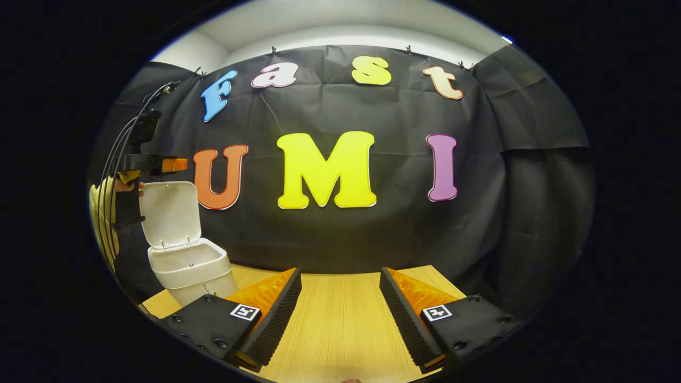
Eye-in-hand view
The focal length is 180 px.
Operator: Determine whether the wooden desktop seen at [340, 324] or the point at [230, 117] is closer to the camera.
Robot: The wooden desktop seen at [340, 324].
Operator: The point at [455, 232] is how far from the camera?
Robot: 0.642 m.
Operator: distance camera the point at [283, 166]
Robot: 0.622 m.
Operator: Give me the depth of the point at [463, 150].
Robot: 0.601 m.
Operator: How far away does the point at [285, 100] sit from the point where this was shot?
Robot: 0.621 m.
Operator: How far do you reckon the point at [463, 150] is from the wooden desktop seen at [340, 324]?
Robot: 0.899 m.
